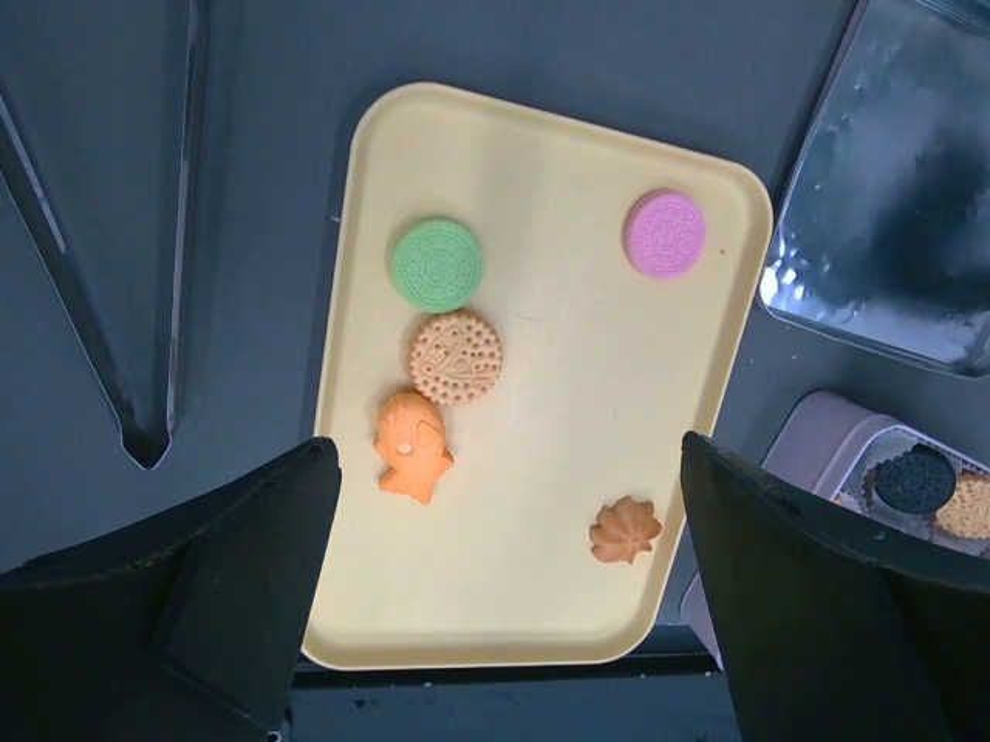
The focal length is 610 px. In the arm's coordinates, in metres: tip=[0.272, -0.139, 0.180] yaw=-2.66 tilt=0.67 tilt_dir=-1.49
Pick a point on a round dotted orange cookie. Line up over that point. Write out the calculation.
Round dotted orange cookie: at (455, 354)
Going straight down, the gripper lands at: (418, 333)
Gap right in the image: about 0.018 m
Gap up in the image: about -0.011 m
Image right, in the arm's axes = (cos(yaw), sin(yaw)) = (cos(-2.66), sin(-2.66)) = (-0.886, -0.463)
Image up, in the arm's axes = (-sin(yaw), cos(yaw)) = (0.463, -0.886)
Move = gap right * image right + gap up * image up = 0.018 * (-0.886, -0.463) + (-0.011) * (0.463, -0.886) = (-0.021, 0.001) m
New position = tip + move = (0.272, -0.139) + (-0.021, 0.001) = (0.251, -0.138) m
Distance to move = sqrt((-0.021)^2 + 0.001^2) = 0.021 m
Lined up to begin with (within 0.02 m)? 0.021 >= 0.02, so no
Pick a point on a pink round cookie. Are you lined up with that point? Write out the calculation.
Pink round cookie: at (665, 224)
Going straight down, the gripper lands at: (418, 333)
Gap right in the image: about 0.131 m
Gap up in the image: about 0.049 m
Image right, in the arm's axes = (cos(yaw), sin(yaw)) = (cos(-2.66), sin(-2.66)) = (-0.886, -0.463)
Image up, in the arm's axes = (-sin(yaw), cos(yaw)) = (0.463, -0.886)
Move = gap right * image right + gap up * image up = 0.131 * (-0.886, -0.463) + 0.049 * (0.463, -0.886) = (-0.093, -0.104) m
New position = tip + move = (0.272, -0.139) + (-0.093, -0.104) = (0.179, -0.243) m
Distance to move = sqrt((-0.093)^2 + (-0.104)^2) = 0.140 m
Lined up (within 0.02 m)? 0.140 >= 0.02, so no
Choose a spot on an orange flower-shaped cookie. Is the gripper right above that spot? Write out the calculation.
Orange flower-shaped cookie: at (624, 529)
Going straight down, the gripper lands at: (418, 333)
Gap right in the image: about 0.118 m
Gap up in the image: about -0.127 m
Image right, in the arm's axes = (cos(yaw), sin(yaw)) = (cos(-2.66), sin(-2.66)) = (-0.886, -0.463)
Image up, in the arm's axes = (-sin(yaw), cos(yaw)) = (0.463, -0.886)
Move = gap right * image right + gap up * image up = 0.118 * (-0.886, -0.463) + (-0.127) * (0.463, -0.886) = (-0.163, 0.058) m
New position = tip + move = (0.272, -0.139) + (-0.163, 0.058) = (0.109, -0.081) m
Distance to move = sqrt((-0.163)^2 + 0.058^2) = 0.173 m
Lined up (within 0.02 m)? 0.173 >= 0.02, so no
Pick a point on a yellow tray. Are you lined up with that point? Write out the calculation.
Yellow tray: at (486, 575)
Going straight down, the gripper lands at: (418, 333)
Gap right in the image: about 0.035 m
Gap up in the image: about -0.150 m
Image right, in the arm's axes = (cos(yaw), sin(yaw)) = (cos(-2.66), sin(-2.66)) = (-0.886, -0.463)
Image up, in the arm's axes = (-sin(yaw), cos(yaw)) = (0.463, -0.886)
Move = gap right * image right + gap up * image up = 0.035 * (-0.886, -0.463) + (-0.150) * (0.463, -0.886) = (-0.100, 0.117) m
New position = tip + move = (0.272, -0.139) + (-0.100, 0.117) = (0.172, -0.022) m
Distance to move = sqrt((-0.100)^2 + 0.117^2) = 0.154 m
Lined up (within 0.02 m)? 0.154 >= 0.02, so no
